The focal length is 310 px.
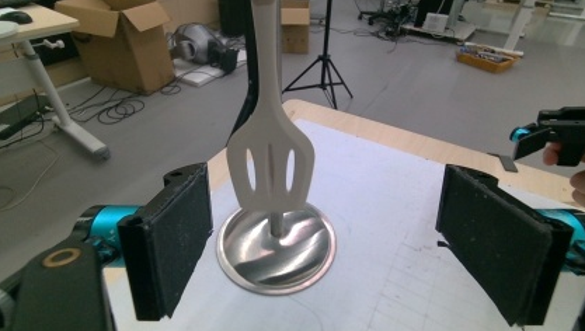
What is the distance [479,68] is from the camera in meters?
2.580

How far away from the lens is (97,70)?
208.9cm

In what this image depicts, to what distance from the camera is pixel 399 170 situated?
1.626ft

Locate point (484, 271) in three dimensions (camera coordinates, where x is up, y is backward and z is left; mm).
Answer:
(-27, -77, -49)

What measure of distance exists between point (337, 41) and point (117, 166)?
2.375 metres

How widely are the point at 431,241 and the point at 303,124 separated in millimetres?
320

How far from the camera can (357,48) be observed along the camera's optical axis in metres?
2.900

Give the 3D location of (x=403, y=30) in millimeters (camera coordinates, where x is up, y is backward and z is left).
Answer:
(1470, -3287, -1204)

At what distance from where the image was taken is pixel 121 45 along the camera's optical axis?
185.1cm

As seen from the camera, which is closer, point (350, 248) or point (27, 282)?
point (27, 282)

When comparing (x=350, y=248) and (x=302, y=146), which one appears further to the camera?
(x=350, y=248)

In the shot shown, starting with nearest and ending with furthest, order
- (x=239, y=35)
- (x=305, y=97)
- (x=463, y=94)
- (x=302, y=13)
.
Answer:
(x=305, y=97), (x=463, y=94), (x=302, y=13), (x=239, y=35)

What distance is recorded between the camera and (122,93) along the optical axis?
2.072 metres

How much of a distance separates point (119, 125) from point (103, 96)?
45.1 centimetres

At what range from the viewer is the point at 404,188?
462 millimetres

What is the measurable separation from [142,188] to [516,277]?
148.7cm

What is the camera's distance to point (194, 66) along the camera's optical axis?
91.96 inches

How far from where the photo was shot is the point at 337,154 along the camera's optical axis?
1.729 ft

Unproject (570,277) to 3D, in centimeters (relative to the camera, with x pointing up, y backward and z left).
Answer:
(-13.1, -35.2, -32.6)

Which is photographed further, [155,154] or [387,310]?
[155,154]

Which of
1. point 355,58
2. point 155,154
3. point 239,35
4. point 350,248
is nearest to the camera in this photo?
point 350,248

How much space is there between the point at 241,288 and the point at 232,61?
7.189 ft

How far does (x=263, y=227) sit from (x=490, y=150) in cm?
170.4
